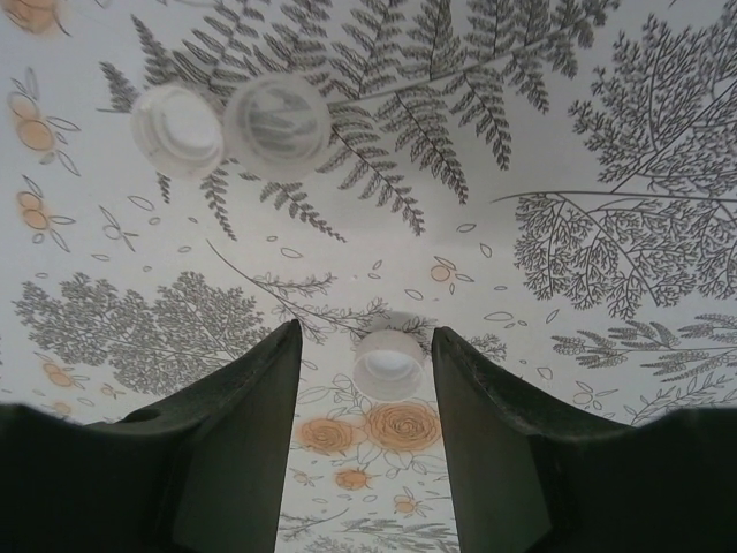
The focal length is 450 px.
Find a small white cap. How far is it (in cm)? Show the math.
Pixel: (387, 369)
Edges: (354, 366), (422, 366)
Apparent size = 422 − 354 = 68 px
Physical size ≈ 2.9 cm
Depth = focal length × physical size / apparent size = 450 × 2.9 / 68 = 19.2 cm
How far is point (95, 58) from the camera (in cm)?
14.5
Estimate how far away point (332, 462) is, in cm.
24.9
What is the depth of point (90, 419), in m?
0.25
